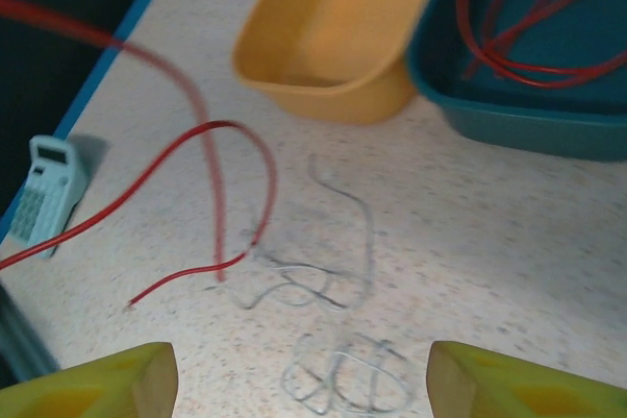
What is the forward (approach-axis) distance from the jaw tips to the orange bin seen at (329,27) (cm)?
approximately 36.4 cm
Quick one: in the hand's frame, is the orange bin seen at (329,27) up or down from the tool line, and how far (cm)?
5.8 cm up
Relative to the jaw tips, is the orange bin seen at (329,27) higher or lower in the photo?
higher
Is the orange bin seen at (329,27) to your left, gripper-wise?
no
